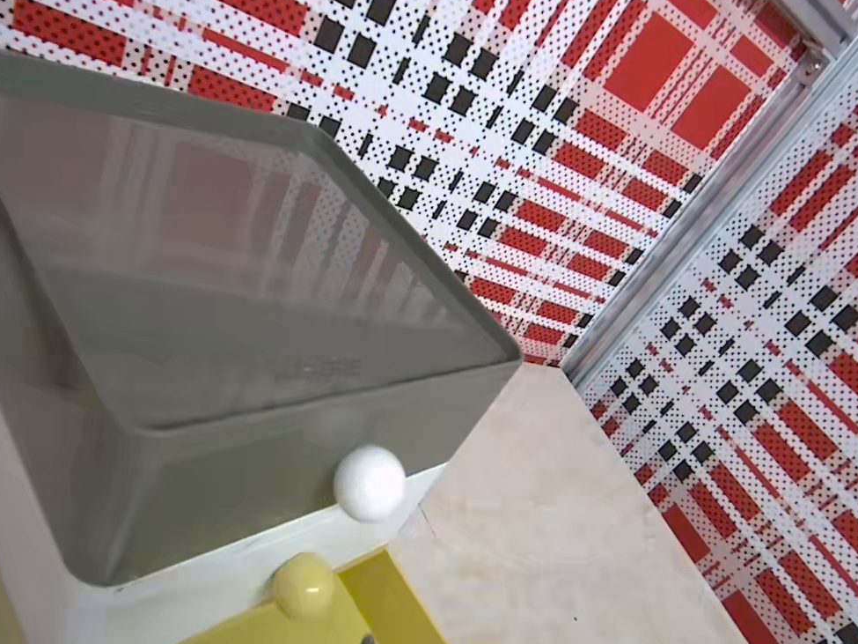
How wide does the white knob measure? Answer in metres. Around 0.027 metres.
